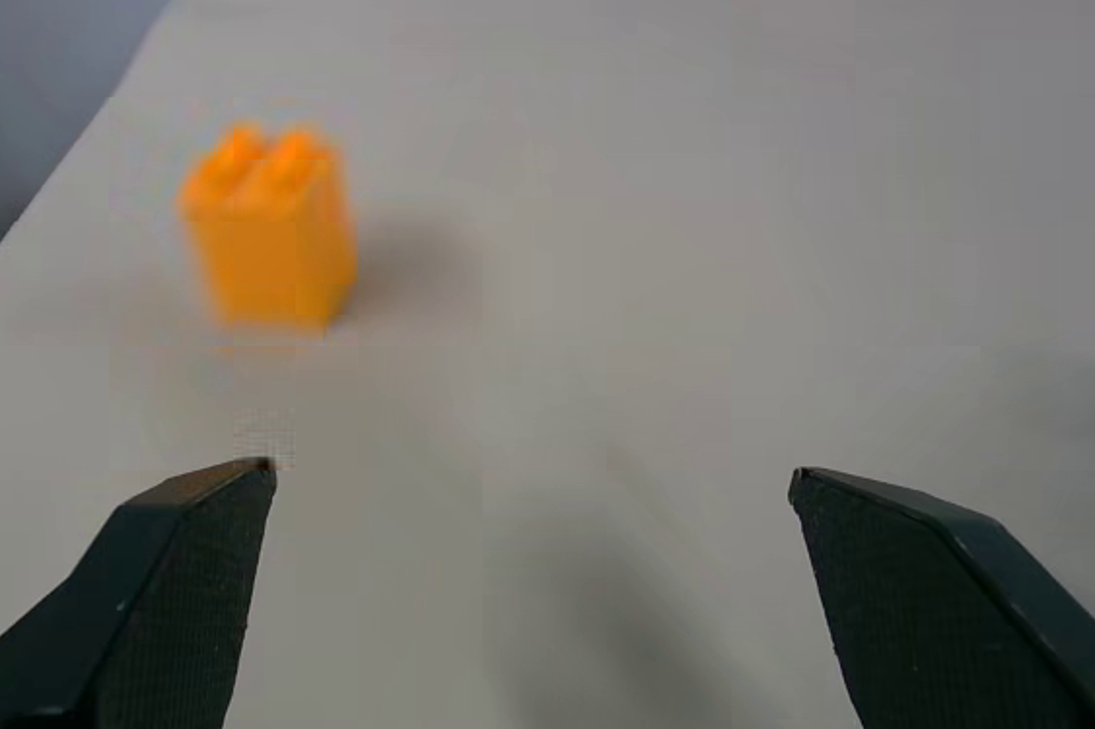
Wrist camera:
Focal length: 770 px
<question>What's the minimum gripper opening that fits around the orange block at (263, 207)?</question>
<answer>Approx. 4.0 centimetres</answer>
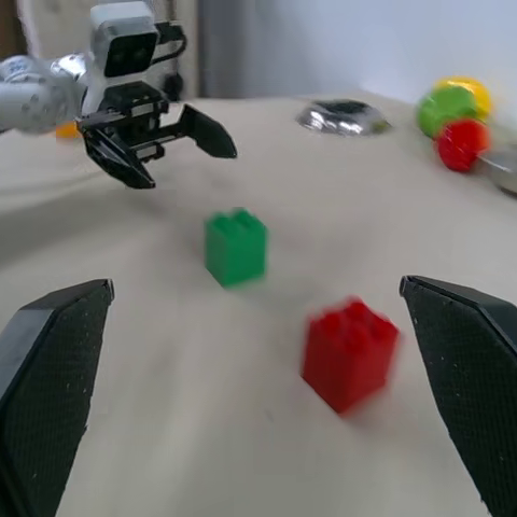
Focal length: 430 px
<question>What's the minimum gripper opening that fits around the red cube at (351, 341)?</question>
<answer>Approx. 4.6 centimetres</answer>
